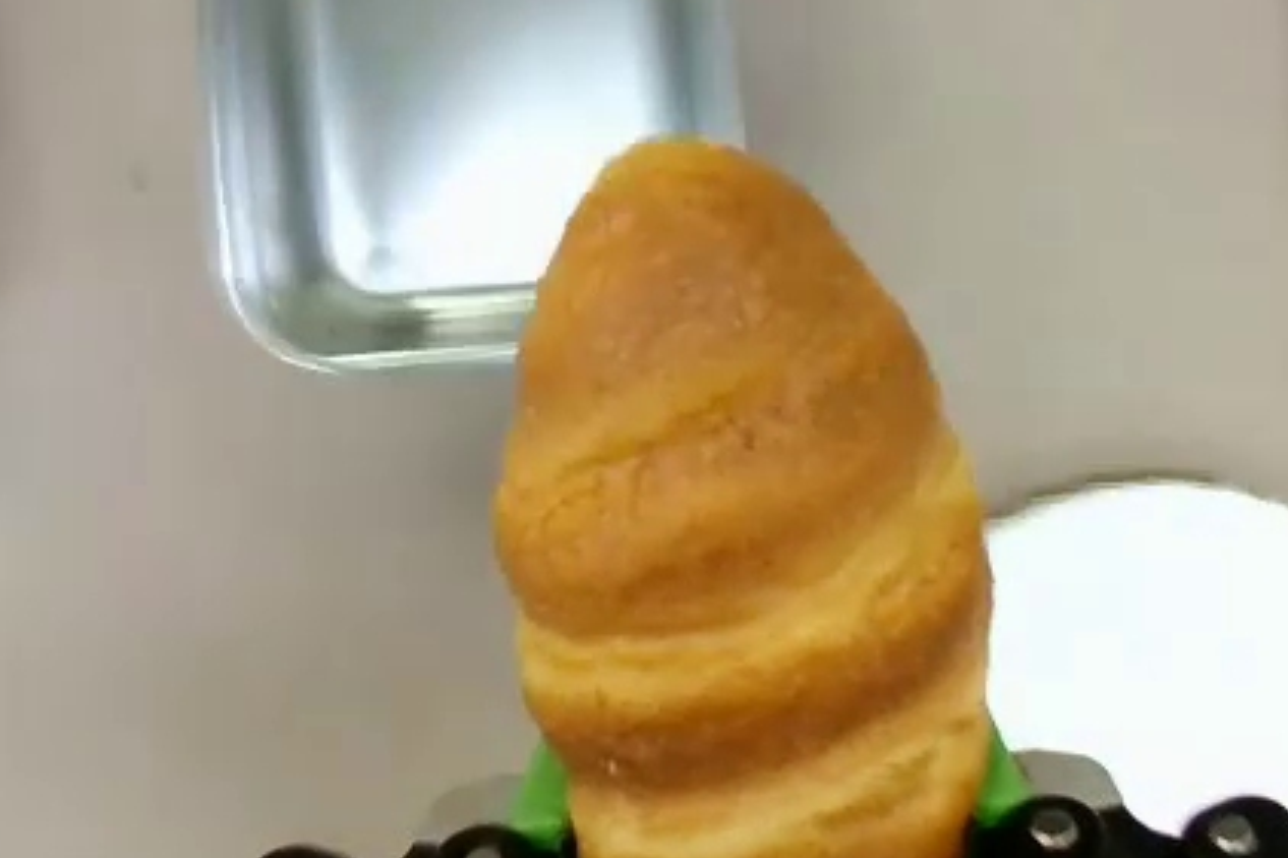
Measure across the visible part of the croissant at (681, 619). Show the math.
Real size ≈ 4.8 cm
Edges: (518, 649), (984, 565)
Apparent size = √((984 − 518)² + (649 − 565)²) = 474 px
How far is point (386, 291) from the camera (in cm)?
31.3
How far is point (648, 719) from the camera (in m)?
0.100
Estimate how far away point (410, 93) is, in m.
0.306
